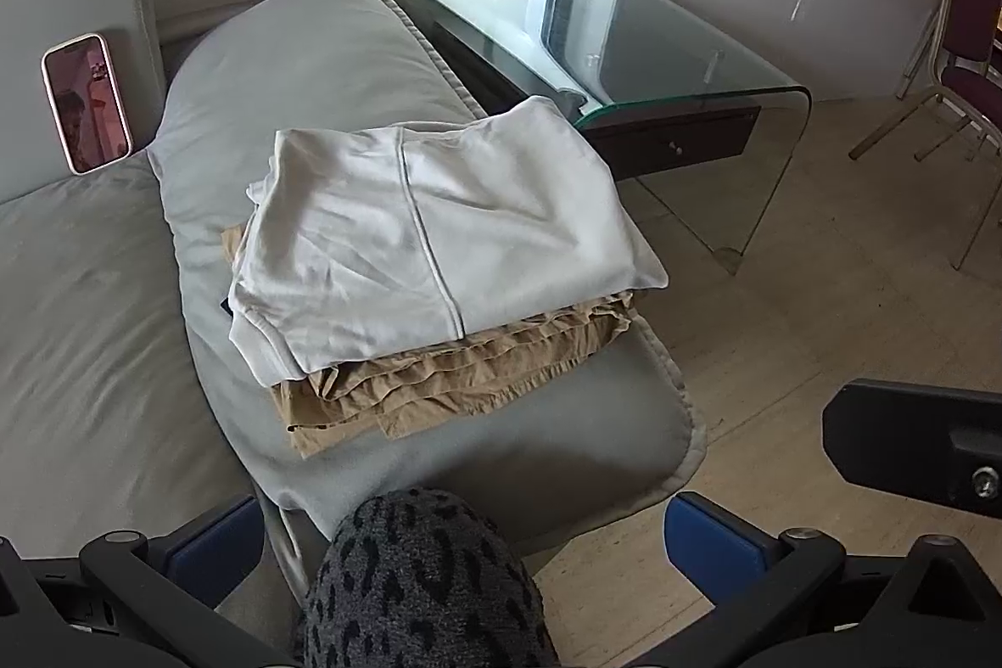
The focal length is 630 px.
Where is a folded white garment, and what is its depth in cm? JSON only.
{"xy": [434, 238], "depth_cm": 41.1}
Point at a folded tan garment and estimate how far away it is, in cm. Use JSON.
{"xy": [450, 384], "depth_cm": 38.3}
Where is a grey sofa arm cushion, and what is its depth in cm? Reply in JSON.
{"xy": [324, 82], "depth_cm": 58.2}
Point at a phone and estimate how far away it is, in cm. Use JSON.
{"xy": [87, 103], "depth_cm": 59.8}
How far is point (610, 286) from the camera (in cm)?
39.9
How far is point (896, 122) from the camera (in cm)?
157.0
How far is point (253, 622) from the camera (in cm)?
34.5
